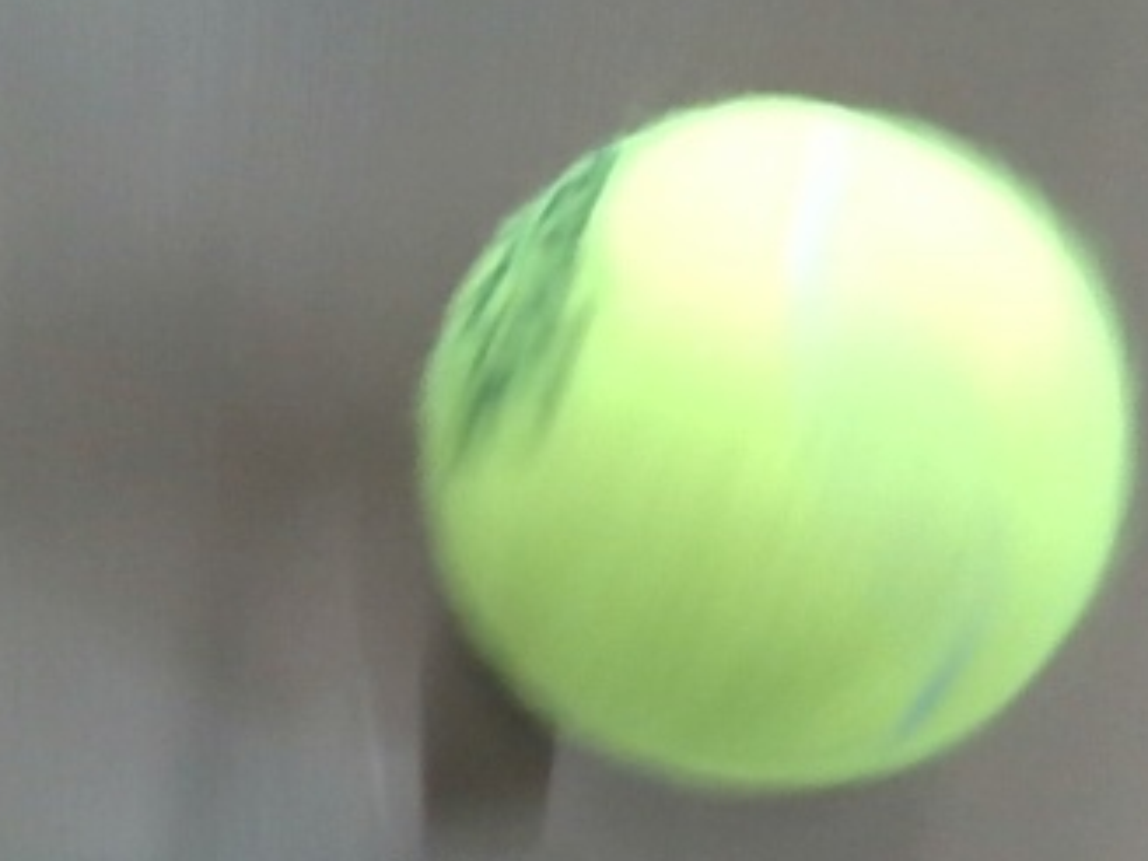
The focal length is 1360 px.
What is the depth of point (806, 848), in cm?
17.2
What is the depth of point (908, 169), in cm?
13.8
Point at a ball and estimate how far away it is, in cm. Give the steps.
Position in the image: (778, 393)
Endpoints: (418, 442), (1132, 442)
Size in the image = 1132 - 418 = 714 px
Real size ≈ 7.7 cm
Distance = focal length * real size / size in the image = 1360 * 7.7 / 714 = 14.7 cm
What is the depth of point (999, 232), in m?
0.14
